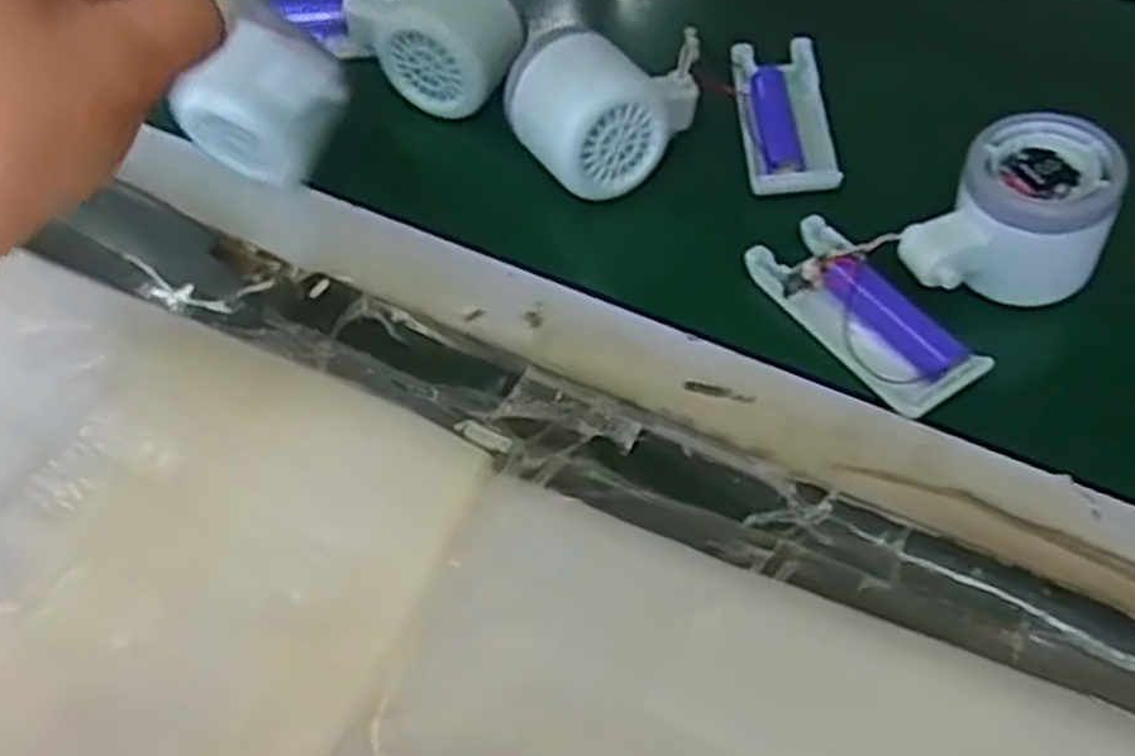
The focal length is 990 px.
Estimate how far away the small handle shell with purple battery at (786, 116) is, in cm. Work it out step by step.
Opposite edges: (794, 36), (820, 191)
Actual size ≈ 7.3 cm
Apparent size = √((820 − 794)² + (191 − 36)²) = 157 px
Depth = focal length × actual size / apparent size = 990 × 7.3 / 157 = 46.0 cm
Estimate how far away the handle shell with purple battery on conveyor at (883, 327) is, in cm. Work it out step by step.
Opposite edges: (755, 245), (943, 402)
Actual size ≈ 9.5 cm
Apparent size = √((943 − 755)² + (402 − 245)²) = 245 px
Depth = focal length × actual size / apparent size = 990 × 9.5 / 245 = 38.4 cm
